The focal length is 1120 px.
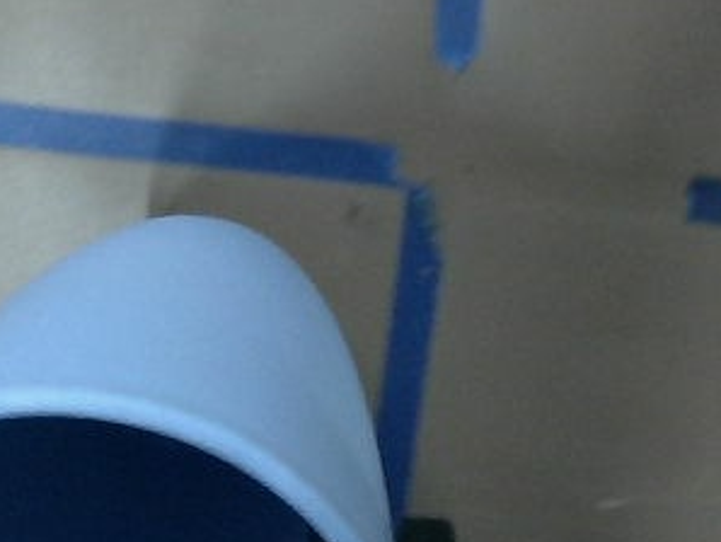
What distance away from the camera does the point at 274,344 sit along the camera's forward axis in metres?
0.16

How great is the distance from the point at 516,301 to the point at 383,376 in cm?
3.5

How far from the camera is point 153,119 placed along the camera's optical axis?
24.5cm

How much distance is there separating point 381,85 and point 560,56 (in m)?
0.04

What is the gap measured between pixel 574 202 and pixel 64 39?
118mm

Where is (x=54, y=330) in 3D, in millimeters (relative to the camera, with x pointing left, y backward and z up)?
(39, -143, -8)

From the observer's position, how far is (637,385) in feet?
0.85

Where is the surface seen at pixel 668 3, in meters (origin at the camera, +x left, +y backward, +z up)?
(-0.065, -0.233, 0.056)

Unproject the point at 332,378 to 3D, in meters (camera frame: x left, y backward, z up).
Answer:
(0.004, -0.171, -0.016)

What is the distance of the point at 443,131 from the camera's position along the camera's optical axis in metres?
0.24

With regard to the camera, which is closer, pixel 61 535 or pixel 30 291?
pixel 30 291

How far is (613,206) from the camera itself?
0.25m

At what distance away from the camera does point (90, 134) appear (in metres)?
0.25

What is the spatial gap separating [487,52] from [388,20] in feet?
0.07

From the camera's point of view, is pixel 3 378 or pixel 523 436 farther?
pixel 523 436

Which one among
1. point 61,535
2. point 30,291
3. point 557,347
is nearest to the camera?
point 30,291

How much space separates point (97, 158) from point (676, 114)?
5.00 inches

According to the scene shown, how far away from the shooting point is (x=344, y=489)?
0.14m

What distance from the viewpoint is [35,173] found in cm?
25.0

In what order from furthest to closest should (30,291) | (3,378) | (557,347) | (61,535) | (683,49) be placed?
(557,347) > (683,49) > (61,535) > (30,291) > (3,378)

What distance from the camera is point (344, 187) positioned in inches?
9.78

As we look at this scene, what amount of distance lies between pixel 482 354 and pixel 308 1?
0.09m

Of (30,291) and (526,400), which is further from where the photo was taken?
(526,400)
